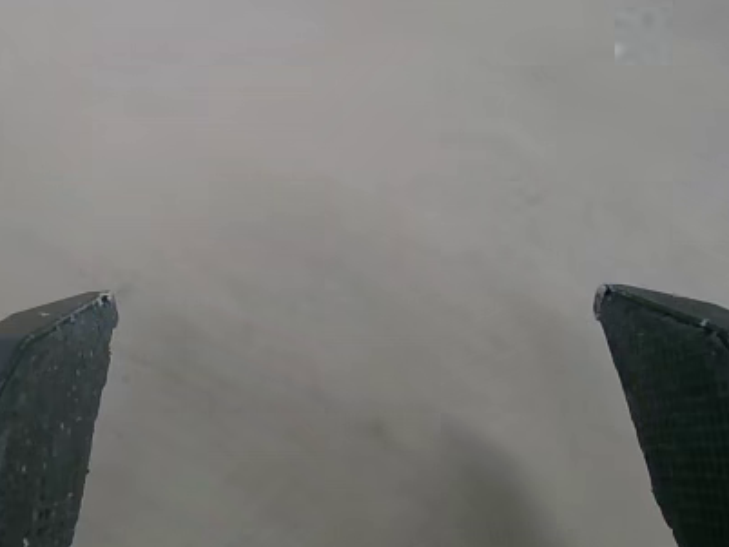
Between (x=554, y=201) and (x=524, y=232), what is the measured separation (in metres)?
0.01

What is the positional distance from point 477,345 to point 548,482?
0.03 m

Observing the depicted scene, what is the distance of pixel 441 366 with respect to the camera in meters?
0.12

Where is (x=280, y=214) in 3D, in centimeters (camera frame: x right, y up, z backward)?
(-1.8, 1.2, -14.8)

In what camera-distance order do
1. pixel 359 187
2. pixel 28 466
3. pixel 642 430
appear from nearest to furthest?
pixel 28 466 < pixel 642 430 < pixel 359 187

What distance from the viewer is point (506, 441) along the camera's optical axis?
0.12m

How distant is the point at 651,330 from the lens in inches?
3.59

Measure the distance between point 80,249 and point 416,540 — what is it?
83mm

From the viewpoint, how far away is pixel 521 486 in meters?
0.11

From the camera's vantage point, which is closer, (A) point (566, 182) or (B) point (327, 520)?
(B) point (327, 520)

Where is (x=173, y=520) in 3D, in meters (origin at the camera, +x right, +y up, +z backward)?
(-0.028, -0.036, -0.101)

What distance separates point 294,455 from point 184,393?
0.02 m

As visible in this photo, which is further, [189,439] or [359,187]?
[359,187]

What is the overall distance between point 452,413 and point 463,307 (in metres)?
0.02

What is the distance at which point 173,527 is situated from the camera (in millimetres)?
101

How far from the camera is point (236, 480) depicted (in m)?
0.11

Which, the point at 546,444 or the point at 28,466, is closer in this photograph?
the point at 28,466

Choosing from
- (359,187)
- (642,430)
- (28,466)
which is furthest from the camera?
(359,187)

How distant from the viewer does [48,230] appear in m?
0.14

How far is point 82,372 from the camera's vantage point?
3.52 inches

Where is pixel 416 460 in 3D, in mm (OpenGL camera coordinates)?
(8, -29, -113)

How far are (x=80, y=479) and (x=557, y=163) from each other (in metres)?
0.12

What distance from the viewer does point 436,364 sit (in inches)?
4.95
